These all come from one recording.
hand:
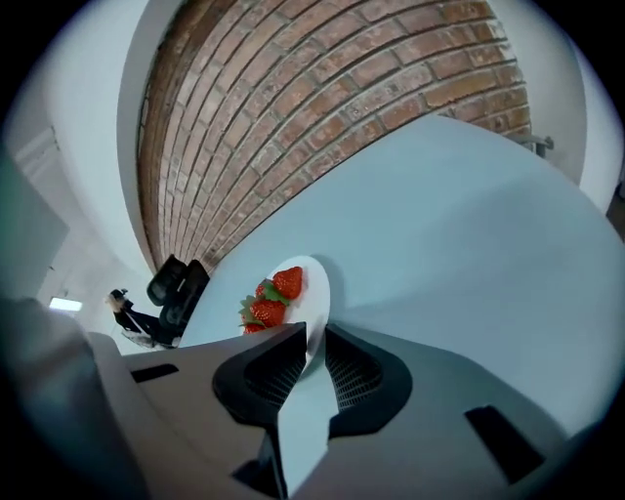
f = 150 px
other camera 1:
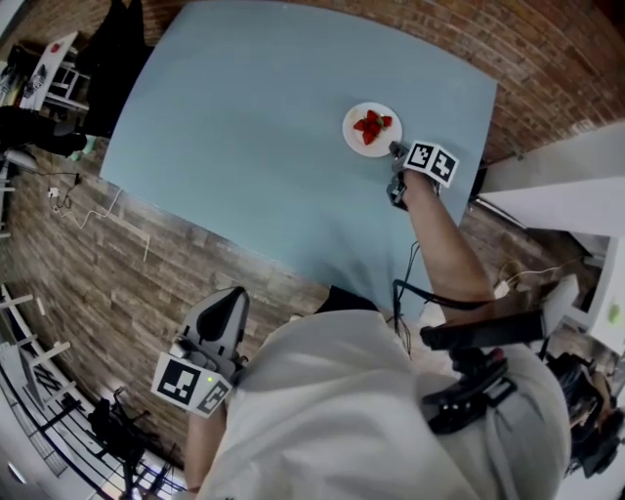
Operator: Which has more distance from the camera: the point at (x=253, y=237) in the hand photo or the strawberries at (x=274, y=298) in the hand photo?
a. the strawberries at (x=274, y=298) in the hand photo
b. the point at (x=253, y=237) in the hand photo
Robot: b. the point at (x=253, y=237) in the hand photo
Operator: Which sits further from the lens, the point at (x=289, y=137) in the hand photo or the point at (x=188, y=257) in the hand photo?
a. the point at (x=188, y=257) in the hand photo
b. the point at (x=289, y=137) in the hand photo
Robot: a. the point at (x=188, y=257) in the hand photo
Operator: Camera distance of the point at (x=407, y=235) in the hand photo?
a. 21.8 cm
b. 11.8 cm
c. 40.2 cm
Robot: b. 11.8 cm
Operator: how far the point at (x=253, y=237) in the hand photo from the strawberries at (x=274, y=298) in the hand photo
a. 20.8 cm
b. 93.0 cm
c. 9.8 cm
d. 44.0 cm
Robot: d. 44.0 cm
